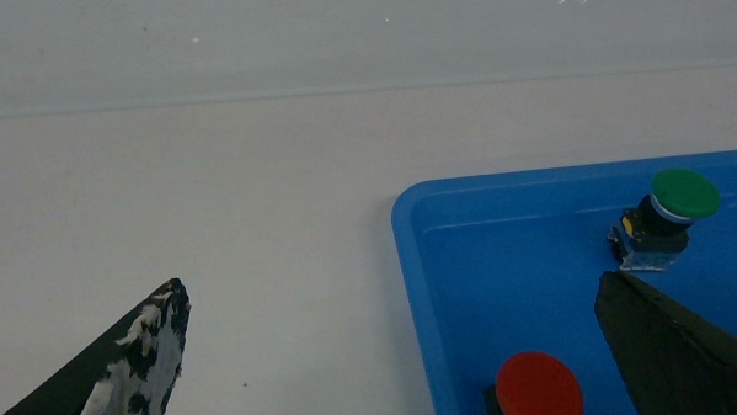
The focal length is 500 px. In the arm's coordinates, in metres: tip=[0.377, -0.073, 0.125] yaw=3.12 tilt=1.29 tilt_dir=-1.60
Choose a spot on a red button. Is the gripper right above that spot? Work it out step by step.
Red button: pixel (538, 392)
Where the gripper would land: below the picture
Gap right in the picture ≈ 0.075 m
Gap up in the picture ≈ 0.033 m
Picture right, in the arm's axes = (cos(yaw), sin(yaw)) = (cos(3.12), sin(3.12)) = (-1.000, 0.022)
Picture up, in the arm's axes = (-sin(yaw), cos(yaw)) = (-0.022, -1.000)
Move = gap right × picture right + gap up × picture up = 0.075 × (-1.000, 0.022) + 0.033 × (-0.022, -1.000) = (-0.076, -0.031) m
Target = tip + move = (0.377, -0.073) + (-0.076, -0.031) = (0.301, -0.104) m
Distance to move = √((-0.076)² + (-0.031)²) = 0.082 m
Lined up (within 0.02 m)? 0.082 ≥ 0.02, so no
